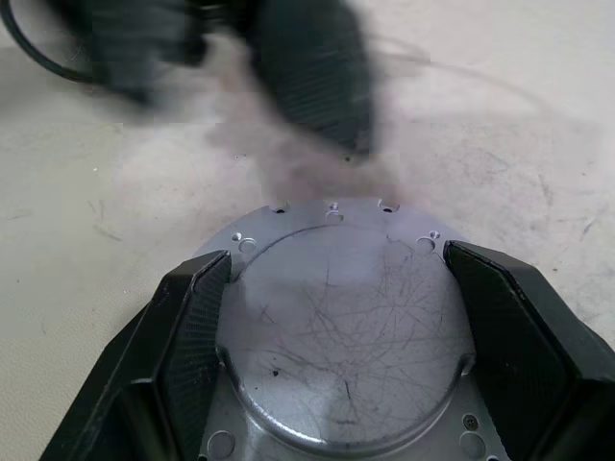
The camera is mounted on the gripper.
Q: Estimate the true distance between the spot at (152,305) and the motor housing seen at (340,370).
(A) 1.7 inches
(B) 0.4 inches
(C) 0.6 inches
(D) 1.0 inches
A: (A) 1.7 inches
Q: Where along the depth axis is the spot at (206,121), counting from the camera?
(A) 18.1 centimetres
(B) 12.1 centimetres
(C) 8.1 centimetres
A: (A) 18.1 centimetres
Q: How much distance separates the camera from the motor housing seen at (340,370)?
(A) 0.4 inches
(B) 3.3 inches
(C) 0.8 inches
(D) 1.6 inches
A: (B) 3.3 inches
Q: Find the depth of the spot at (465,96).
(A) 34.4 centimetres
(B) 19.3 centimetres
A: (B) 19.3 centimetres
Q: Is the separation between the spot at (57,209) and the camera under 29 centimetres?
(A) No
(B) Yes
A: (B) Yes
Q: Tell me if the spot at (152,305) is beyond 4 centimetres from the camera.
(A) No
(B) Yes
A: (B) Yes
